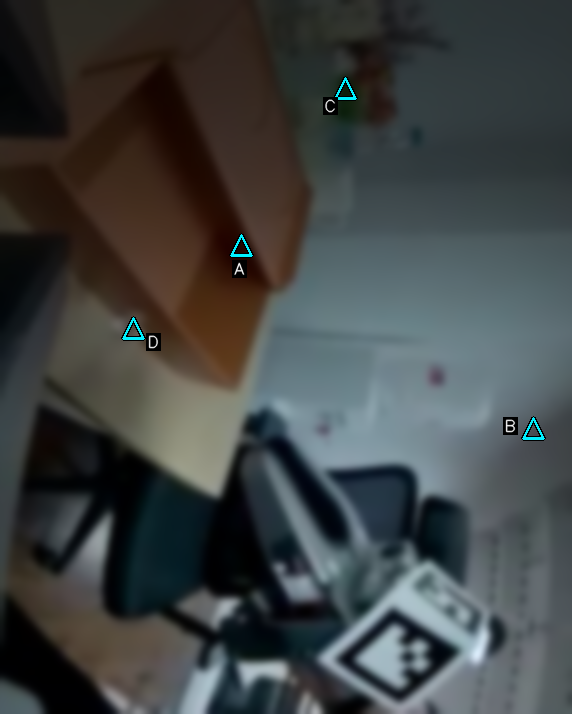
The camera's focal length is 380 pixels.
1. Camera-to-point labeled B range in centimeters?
250.1 cm.
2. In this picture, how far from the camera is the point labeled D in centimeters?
23.2 cm.
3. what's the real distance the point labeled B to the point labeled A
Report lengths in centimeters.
280.8 cm.
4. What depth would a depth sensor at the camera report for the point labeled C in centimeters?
53.3 cm.
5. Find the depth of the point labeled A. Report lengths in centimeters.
34.4 cm.
